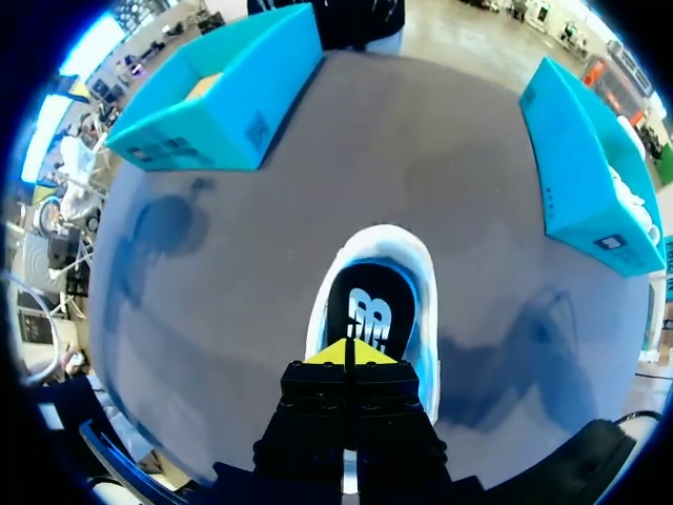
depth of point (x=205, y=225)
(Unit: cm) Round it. 26 centimetres
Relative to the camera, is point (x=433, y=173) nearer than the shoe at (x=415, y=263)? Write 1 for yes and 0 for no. 0
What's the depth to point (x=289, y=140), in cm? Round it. 27 centimetres
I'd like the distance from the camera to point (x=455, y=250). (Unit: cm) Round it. 23 centimetres
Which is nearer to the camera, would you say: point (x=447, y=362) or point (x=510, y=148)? Point (x=447, y=362)
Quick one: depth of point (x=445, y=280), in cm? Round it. 22 centimetres
